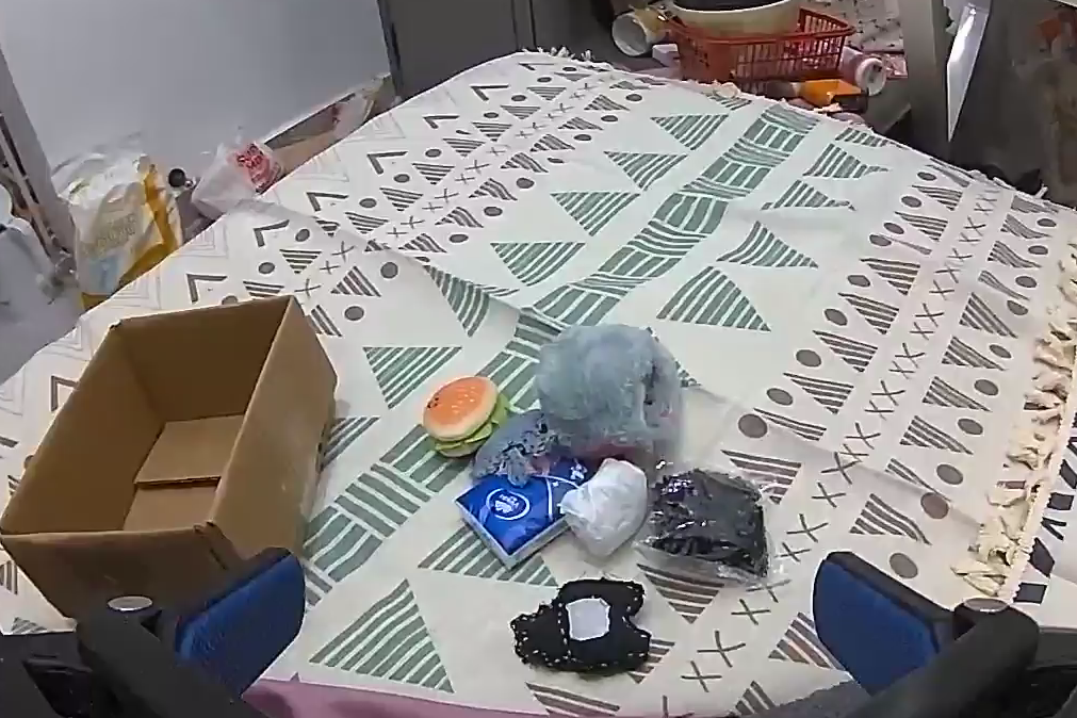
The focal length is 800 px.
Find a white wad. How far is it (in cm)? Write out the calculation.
Pixel: (605, 506)
Edges: (575, 537), (645, 476)
Size in the image = √((645 − 575)² + (537 − 476)²) = 93 px
Physical size ≈ 4.9 cm
Depth = focal length × physical size / size in the image = 800 × 4.9 / 93 = 42.2 cm
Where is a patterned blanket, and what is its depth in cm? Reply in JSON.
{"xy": [694, 216], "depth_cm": 65.0}
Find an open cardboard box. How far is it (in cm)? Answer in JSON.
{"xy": [172, 456], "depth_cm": 51.5}
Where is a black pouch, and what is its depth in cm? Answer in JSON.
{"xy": [582, 626], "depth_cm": 37.2}
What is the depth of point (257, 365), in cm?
51.6
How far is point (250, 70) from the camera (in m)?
1.580
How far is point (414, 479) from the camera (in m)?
0.478
